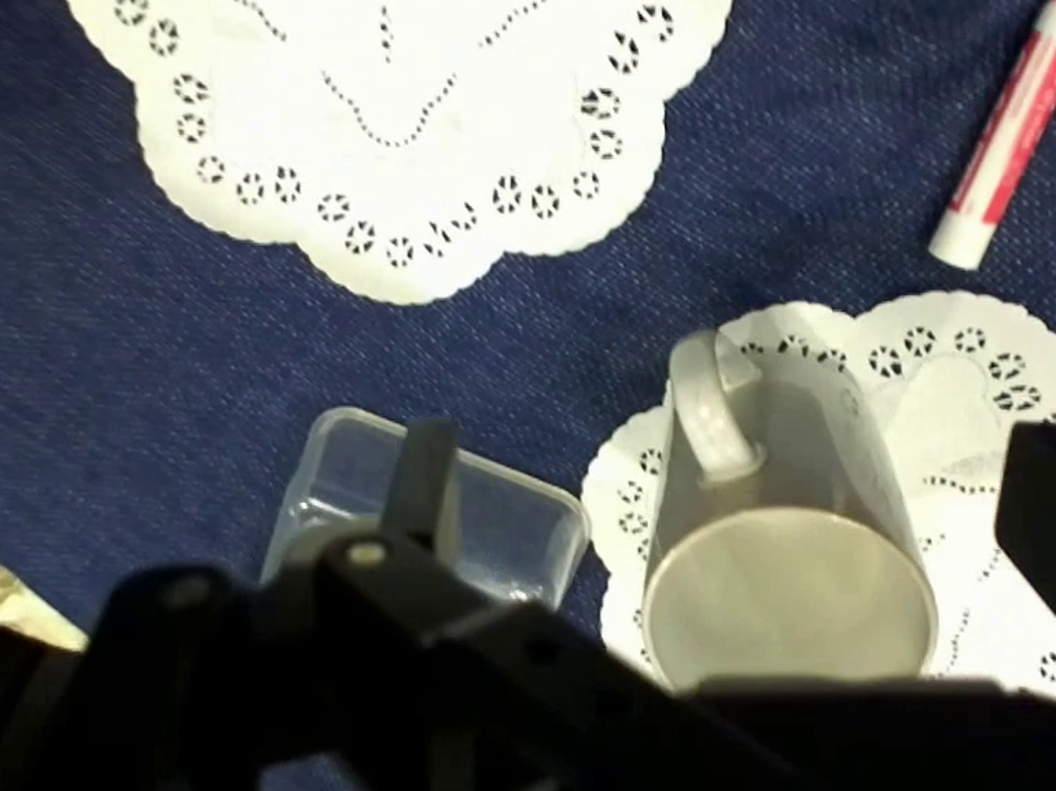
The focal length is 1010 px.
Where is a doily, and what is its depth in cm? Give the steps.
Pixel: (409, 22)
Edge pixels: (127, 74), (694, 74)
Apparent size = 694 - 127 = 567 px
Real size ≈ 21.6 cm
Depth = focal length * real size / apparent size = 1010 * 21.6 / 567 = 38.5 cm
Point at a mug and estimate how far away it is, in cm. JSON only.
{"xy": [787, 589], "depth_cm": 28.8}
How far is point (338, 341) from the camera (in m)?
0.426
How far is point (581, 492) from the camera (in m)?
0.440
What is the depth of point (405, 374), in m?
0.427
